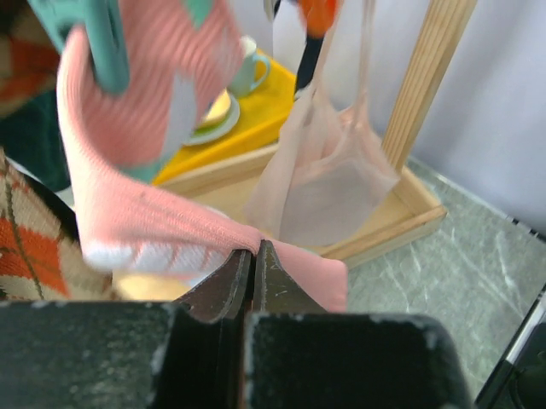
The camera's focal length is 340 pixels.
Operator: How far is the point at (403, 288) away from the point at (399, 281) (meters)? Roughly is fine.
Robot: 0.01
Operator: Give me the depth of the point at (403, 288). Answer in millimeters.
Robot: 480
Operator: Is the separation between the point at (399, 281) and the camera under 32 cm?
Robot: no
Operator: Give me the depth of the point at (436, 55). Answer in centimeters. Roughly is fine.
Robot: 38
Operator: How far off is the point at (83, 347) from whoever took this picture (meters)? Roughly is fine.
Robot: 0.03
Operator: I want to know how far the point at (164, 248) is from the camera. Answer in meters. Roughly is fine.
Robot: 0.12
